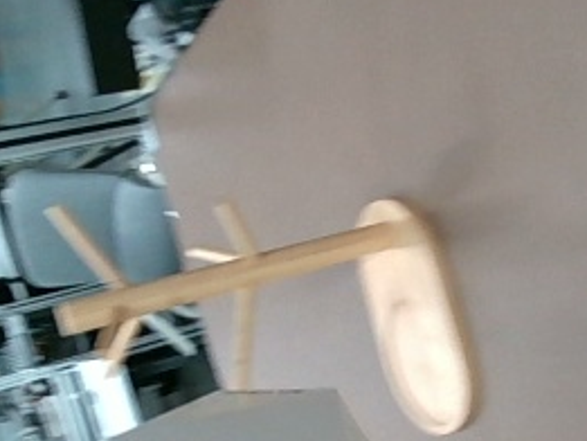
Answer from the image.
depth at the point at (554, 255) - 602 mm
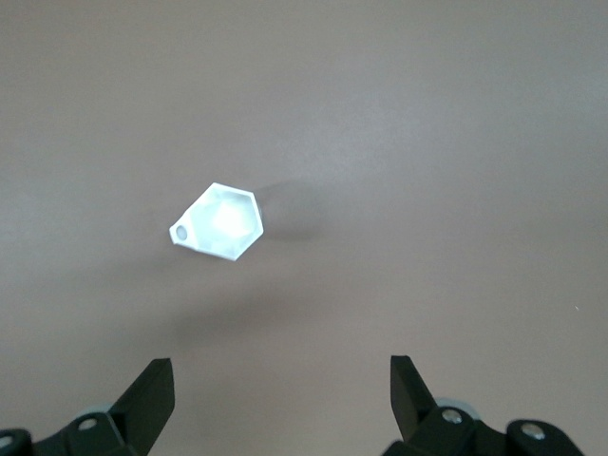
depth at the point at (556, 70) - 486 mm
